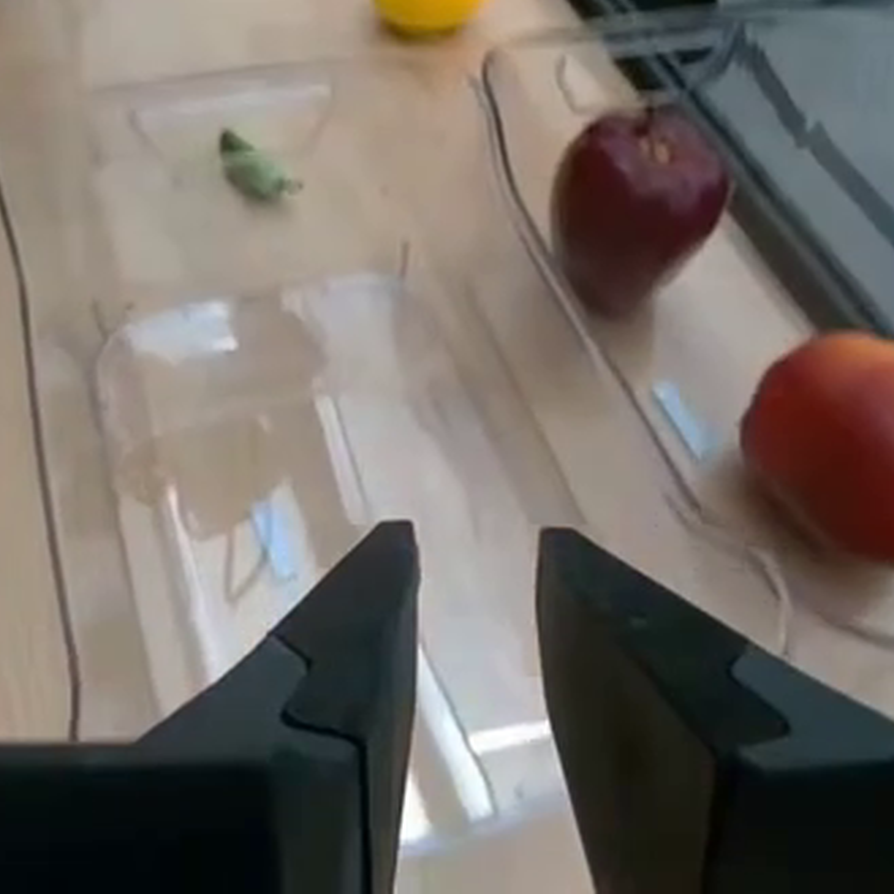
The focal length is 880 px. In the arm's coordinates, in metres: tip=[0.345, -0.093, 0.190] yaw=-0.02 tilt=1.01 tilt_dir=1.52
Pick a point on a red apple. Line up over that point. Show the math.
Red apple: pixel (642, 177)
Where the gripper would land: (404, 869)
Offset right in the image ≈ 0.086 m
Offset up in the image ≈ 0.228 m
Image right, in the arm's axes = (cos(yaw), sin(yaw)) = (cos(-0.02), sin(-0.02)) = (1.000, -0.020)
Image up, in the arm's axes = (-sin(yaw), cos(yaw)) = (0.020, 1.000)
Move = offset right * image right + offset up * image up = 0.086 * (1.000, -0.020) + 0.228 * (0.020, 1.000) = (0.091, 0.226) m
New position = tip + move = (0.345, -0.093) + (0.091, 0.226) = (0.436, 0.133) m
Distance to move = sqrt(0.091^2 + 0.226^2) = 0.244 m
Lined up already (within 0.02 m)? 0.244 >= 0.02, so no
